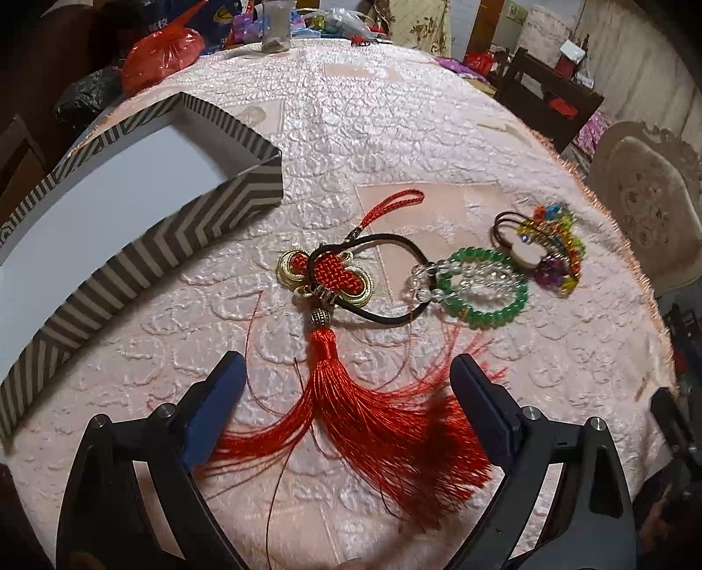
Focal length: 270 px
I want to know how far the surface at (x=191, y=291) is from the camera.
The camera is 13.4cm from the surface at (x=191, y=291).

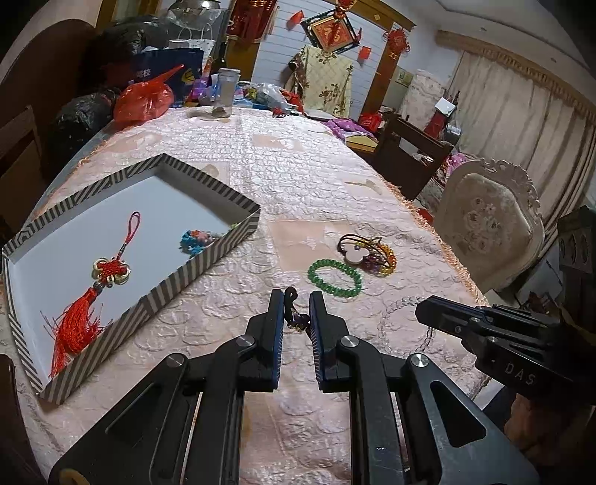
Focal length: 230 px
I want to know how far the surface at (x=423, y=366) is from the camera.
The camera is 6.2cm from the surface at (x=423, y=366).

